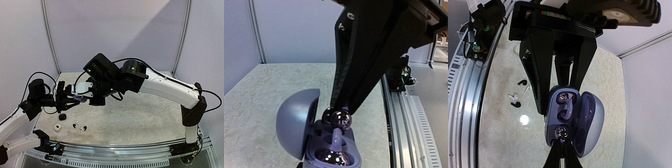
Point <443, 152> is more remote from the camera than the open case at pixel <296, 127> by 281 mm.
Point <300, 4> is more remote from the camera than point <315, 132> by 671 mm.
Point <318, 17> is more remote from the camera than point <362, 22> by 699 mm.
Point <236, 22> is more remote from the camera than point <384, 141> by 285 mm.
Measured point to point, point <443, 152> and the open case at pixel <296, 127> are 455 mm apart.
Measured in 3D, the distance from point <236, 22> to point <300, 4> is 364 mm.
